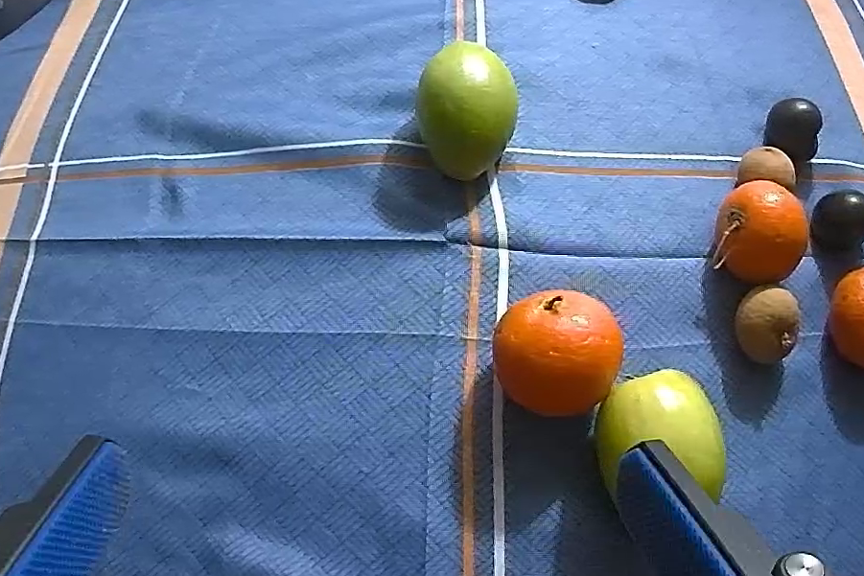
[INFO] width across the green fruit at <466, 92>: 3.6 cm
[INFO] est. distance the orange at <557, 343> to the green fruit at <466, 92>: 9.2 cm
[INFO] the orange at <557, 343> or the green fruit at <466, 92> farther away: The green fruit
